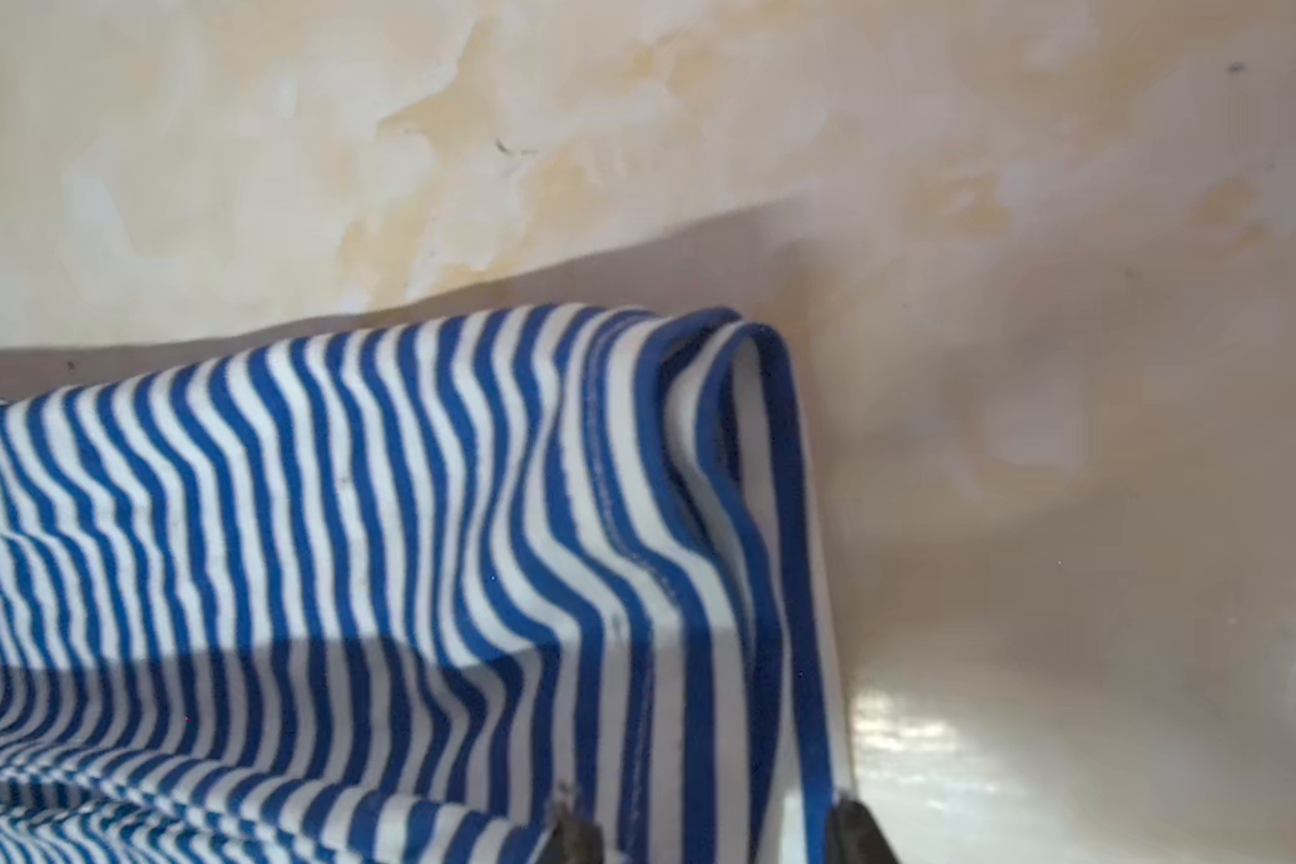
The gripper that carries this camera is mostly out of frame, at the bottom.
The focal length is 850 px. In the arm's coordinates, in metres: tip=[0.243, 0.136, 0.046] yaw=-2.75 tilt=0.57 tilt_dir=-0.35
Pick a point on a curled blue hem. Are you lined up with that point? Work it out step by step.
Curled blue hem: pixel (756, 568)
Spot straight below the gripper: (777, 748)
Gap right in the image ≈ -0.004 m
Gap up in the image ≈ 0.022 m
Image right, in the arm's axes = (cos(yaw), sin(yaw)) = (cos(-2.75), sin(-2.75)) = (-0.924, -0.382)
Image up, in the arm's axes = (-sin(yaw), cos(yaw)) = (0.382, -0.924)
Move = gap right × image right + gap up × image up = -0.004 × (-0.924, -0.382) + 0.022 × (0.382, -0.924) = (0.012, -0.019) m
New position = tip + move = (0.243, 0.136) + (0.012, -0.019) = (0.255, 0.117) m
Length of the move = √(0.012² + (-0.019)²) = 0.022 m
Lined up (within 0.02 m)? 0.022 ≥ 0.02, so no
